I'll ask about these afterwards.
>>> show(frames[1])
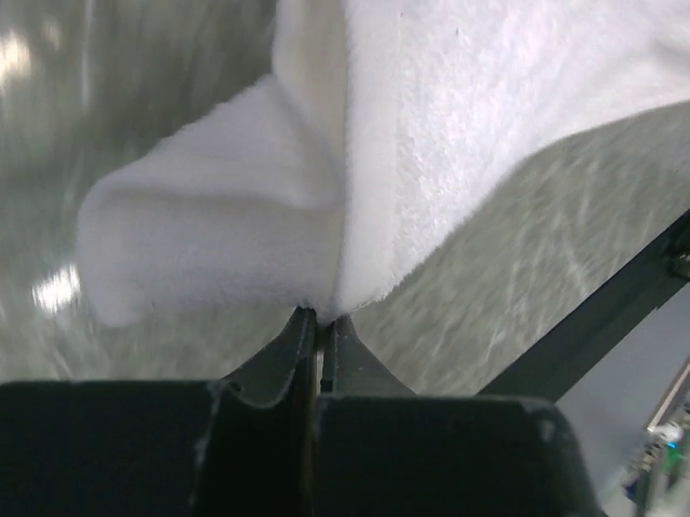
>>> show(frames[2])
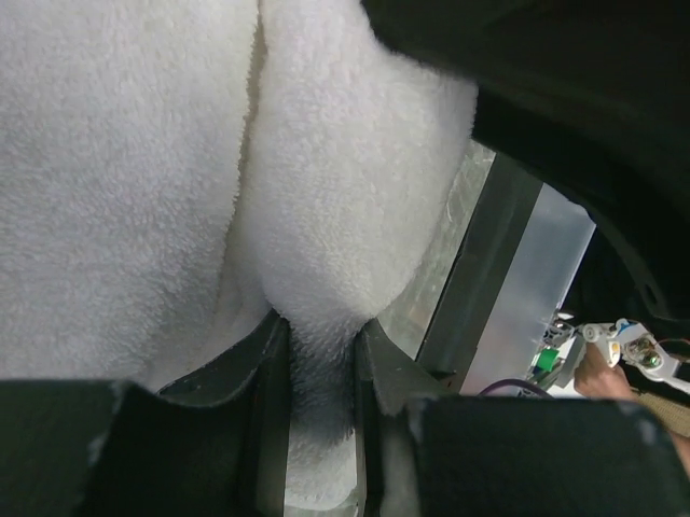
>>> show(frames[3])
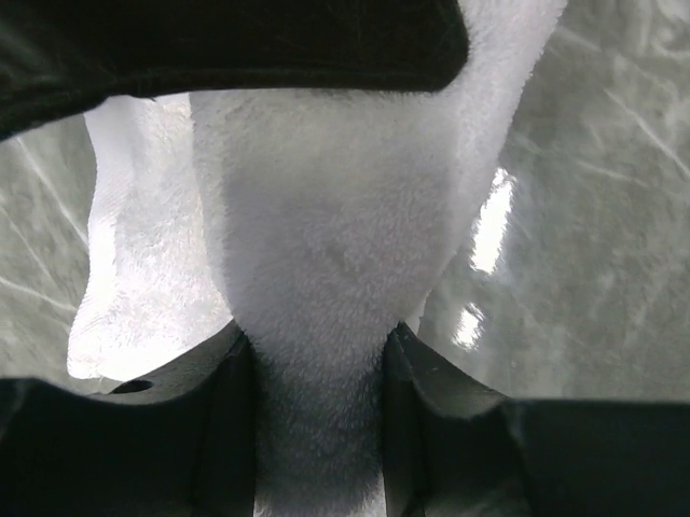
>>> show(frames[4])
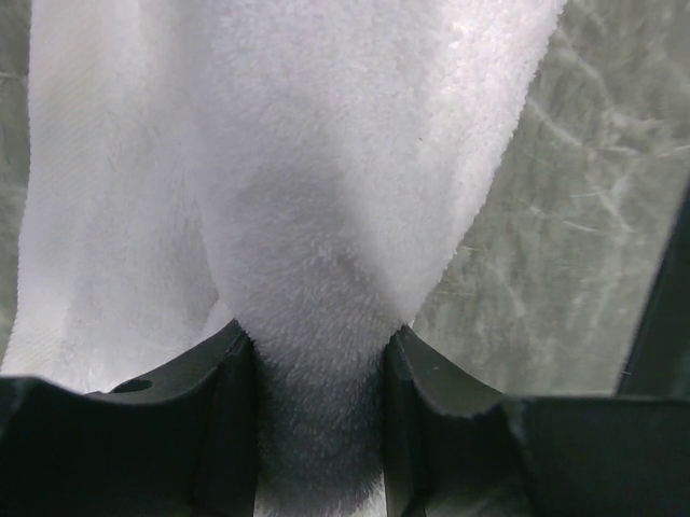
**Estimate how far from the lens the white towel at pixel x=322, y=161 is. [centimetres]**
9.0 centimetres

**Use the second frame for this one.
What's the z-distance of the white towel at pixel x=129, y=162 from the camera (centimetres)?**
11.7 centimetres

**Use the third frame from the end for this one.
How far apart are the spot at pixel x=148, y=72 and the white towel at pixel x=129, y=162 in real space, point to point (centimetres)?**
2.4 centimetres

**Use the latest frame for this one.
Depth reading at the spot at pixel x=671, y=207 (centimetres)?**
23.0 centimetres

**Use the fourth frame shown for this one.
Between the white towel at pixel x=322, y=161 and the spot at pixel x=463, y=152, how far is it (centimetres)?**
3.2 centimetres

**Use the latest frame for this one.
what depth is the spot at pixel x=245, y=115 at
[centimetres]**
9.1 centimetres

